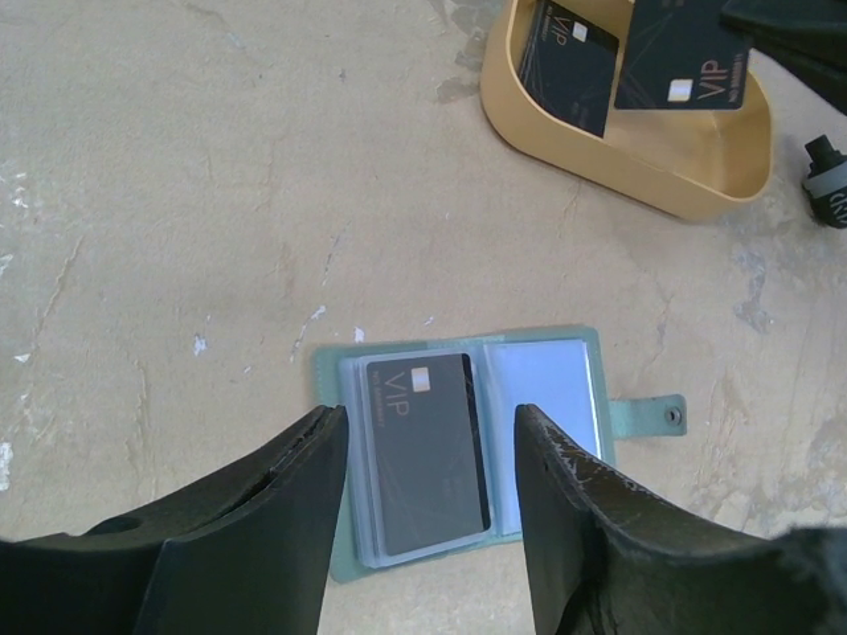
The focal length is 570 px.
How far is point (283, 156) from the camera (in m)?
0.276
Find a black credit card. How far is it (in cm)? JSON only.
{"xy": [420, 386], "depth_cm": 26.5}
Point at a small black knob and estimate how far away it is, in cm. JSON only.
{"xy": [841, 191], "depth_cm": 40.0}
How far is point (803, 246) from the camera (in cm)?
41.6
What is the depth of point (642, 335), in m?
0.343
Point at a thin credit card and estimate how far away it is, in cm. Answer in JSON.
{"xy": [568, 62], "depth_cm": 32.4}
